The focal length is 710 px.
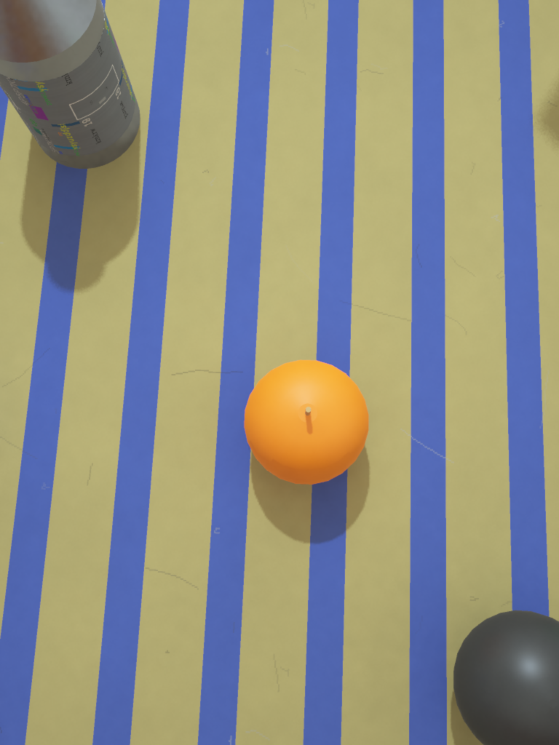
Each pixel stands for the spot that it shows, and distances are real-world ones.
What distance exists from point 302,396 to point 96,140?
0.187 metres

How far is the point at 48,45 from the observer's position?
0.315m

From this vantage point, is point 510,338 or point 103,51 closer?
point 103,51

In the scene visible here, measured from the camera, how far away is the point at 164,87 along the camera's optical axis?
423 mm

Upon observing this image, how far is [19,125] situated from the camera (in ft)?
1.375

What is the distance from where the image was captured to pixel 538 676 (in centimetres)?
29.4

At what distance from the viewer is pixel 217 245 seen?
0.402 meters

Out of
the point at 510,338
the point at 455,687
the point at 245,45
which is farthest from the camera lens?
the point at 245,45

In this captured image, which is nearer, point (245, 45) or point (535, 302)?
point (535, 302)

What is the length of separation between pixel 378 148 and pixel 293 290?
9.9 cm

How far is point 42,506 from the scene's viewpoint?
14.69 inches

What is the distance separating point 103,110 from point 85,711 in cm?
30.4

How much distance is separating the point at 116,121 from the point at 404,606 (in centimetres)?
29.7

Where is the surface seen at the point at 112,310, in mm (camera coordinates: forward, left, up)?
(395, 92, 34)

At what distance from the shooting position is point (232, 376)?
386 mm

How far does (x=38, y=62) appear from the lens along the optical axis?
0.319 meters

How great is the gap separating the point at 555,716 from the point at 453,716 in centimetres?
7.2

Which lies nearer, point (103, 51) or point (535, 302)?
point (103, 51)

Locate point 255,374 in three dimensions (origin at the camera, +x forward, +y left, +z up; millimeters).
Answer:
(386, 13, -1)

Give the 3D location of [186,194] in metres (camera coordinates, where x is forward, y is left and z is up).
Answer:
(0.409, 0.053, 0.102)

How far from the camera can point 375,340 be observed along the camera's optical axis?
1.278 ft

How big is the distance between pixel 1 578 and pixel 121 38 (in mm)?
317

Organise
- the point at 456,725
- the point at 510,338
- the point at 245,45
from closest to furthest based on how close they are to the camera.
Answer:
the point at 456,725
the point at 510,338
the point at 245,45
